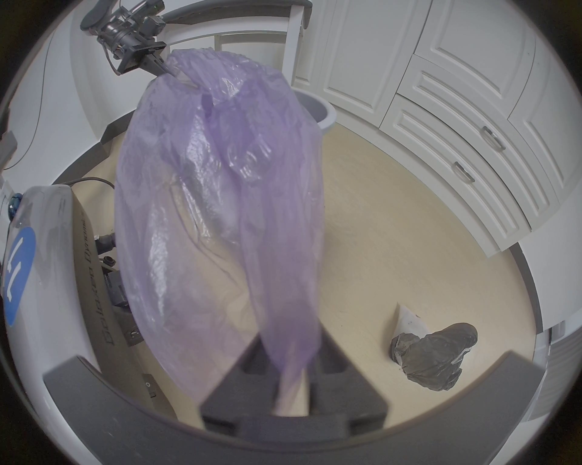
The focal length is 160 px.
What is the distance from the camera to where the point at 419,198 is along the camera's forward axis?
489mm

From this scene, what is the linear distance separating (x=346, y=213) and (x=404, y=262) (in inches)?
7.88

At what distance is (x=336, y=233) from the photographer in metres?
0.36

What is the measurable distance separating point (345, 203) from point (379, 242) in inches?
5.31

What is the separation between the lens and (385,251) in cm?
35.1

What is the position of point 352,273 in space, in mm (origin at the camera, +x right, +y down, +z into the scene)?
(130, 86, 312)

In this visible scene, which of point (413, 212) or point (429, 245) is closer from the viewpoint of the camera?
point (429, 245)

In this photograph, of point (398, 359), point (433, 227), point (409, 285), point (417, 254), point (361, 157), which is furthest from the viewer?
point (361, 157)

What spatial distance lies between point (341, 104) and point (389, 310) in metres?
0.87

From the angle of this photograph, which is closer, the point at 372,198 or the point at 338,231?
the point at 338,231

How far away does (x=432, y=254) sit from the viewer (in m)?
0.37

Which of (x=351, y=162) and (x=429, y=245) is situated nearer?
(x=429, y=245)

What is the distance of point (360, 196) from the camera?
0.43 metres

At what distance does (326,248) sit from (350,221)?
4.15 inches

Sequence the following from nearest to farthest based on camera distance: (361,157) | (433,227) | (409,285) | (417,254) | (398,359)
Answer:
(398,359) → (409,285) → (417,254) → (433,227) → (361,157)

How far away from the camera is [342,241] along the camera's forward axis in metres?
0.35

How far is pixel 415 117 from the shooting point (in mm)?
419

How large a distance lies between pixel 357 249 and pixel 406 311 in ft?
0.56

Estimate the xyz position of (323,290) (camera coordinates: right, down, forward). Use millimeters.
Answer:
(64, 111, 291)

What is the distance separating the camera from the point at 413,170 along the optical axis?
55.8 cm

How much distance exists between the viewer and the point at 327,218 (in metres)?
0.38

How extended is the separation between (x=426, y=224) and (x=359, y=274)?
1.118 feet

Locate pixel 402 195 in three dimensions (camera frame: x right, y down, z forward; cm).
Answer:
(39.5, -13.4, 47.6)
